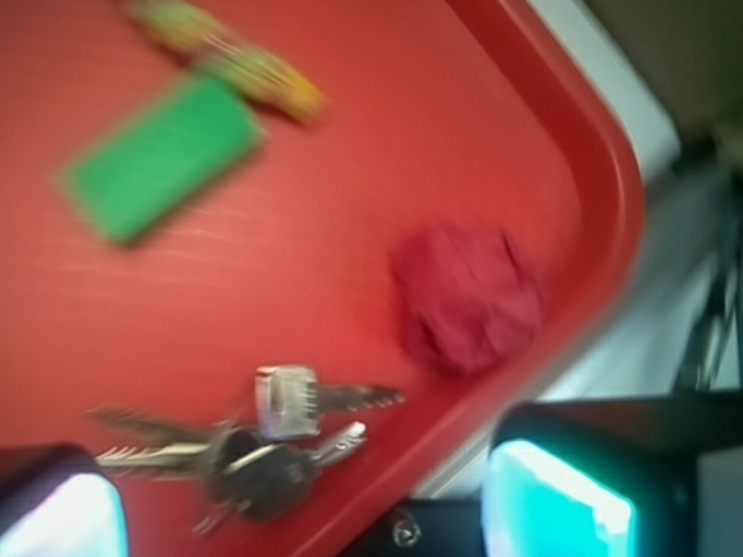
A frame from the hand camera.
> Depth of the green block near (200, 128) from the viewer? Measure in centimetres. Digits only.
17.3
> Is the green block near (200, 128)'s width bigger than 7 cm? Return a boolean.
False
> Give the true size of the green block near (200, 128) along its longest axis. Measure in centimetres. Digits only.
6.7
